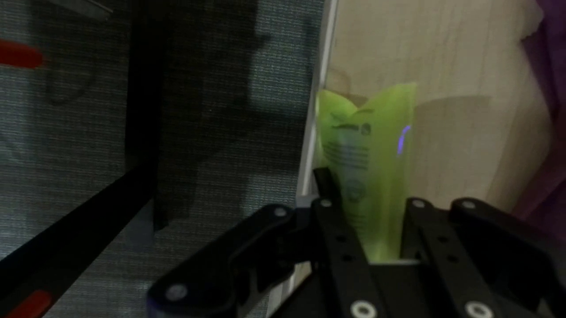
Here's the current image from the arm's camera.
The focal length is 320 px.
**Question:** Can you tell if the desk at (442, 52) is closer to the camera than the dark floor at (212, 132)? Yes or no?
**Answer:** Yes.

**Question:** Does the yellow packet at (373, 168) or the maroon cloth at (551, 199) sit farther from the camera?
**Answer:** The maroon cloth.

**Question:** Which one is deeper in the image, point (121, 81) or point (447, 81)?
**Answer:** Point (121, 81).

**Question:** Identify the one closer to the camera: point (284, 57) or point (388, 247).
**Answer:** Point (388, 247).

**Question:** Say the depth of point (390, 235). Roughly is fine.
**Answer:** 5 in.

**Question:** How far apart are the maroon cloth at (551, 199) and the dark floor at (212, 132) in real space, point to point? Roughly is fine.
**Answer:** 35 in.

**Question:** Is point (360, 216) out past 8 in from the camera? Yes or no?
**Answer:** No.

